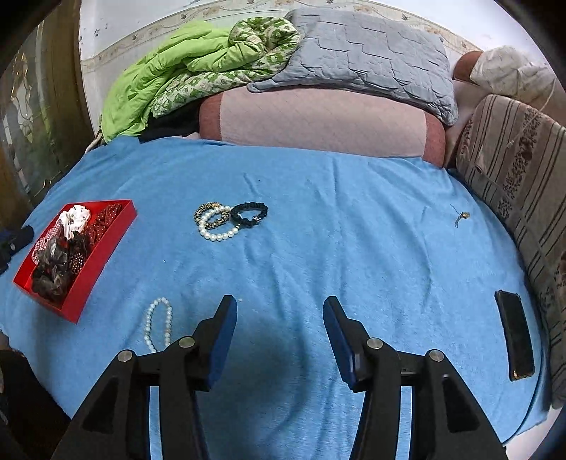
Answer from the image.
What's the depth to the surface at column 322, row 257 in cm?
28.6

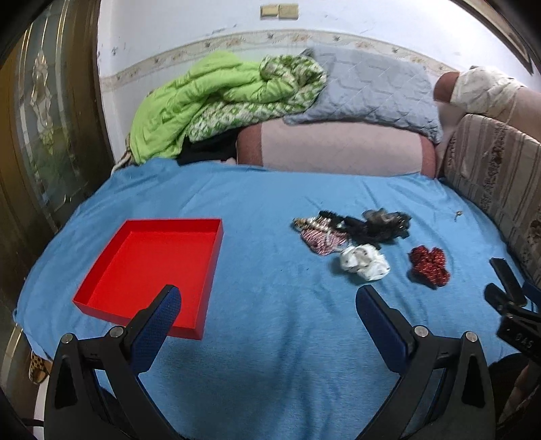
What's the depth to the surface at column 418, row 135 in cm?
62.0

